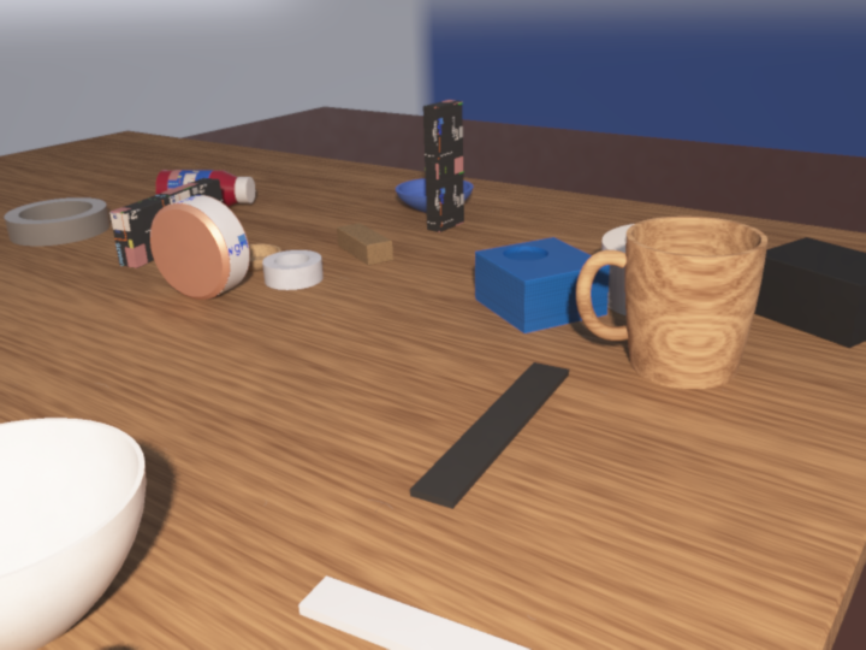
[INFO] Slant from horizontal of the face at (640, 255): 89 deg
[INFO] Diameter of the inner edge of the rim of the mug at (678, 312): 8 centimeters
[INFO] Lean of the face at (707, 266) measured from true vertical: 1 deg
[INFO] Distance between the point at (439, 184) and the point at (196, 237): 27 centimeters
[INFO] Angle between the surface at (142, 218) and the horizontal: 90 deg
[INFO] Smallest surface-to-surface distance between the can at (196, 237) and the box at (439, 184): 23 centimeters
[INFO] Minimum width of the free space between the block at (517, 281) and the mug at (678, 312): 6 centimeters
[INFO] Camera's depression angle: 23 deg
